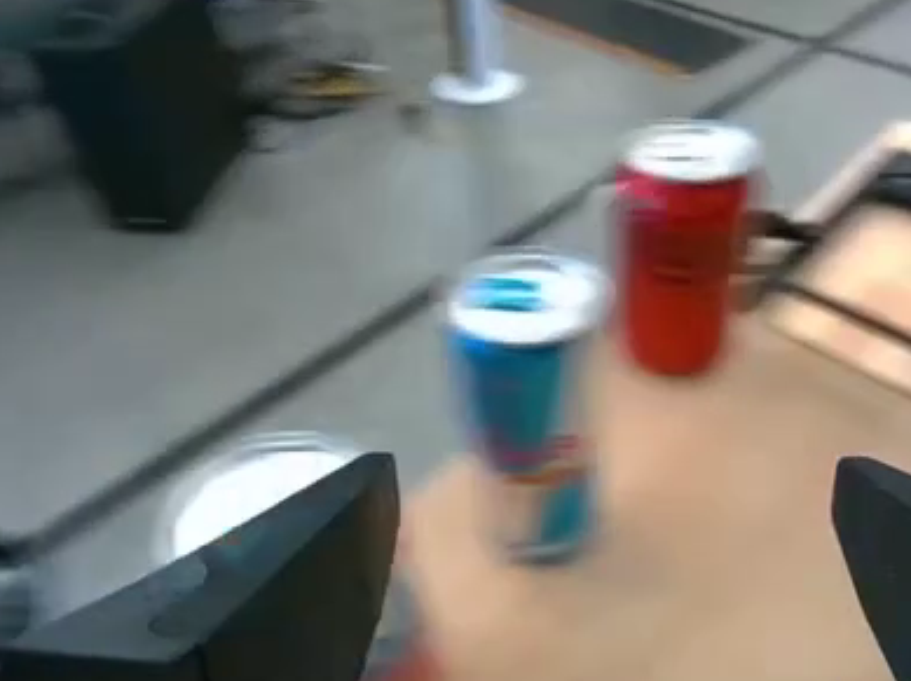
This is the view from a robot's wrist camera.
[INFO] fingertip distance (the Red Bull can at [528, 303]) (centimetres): 14.8
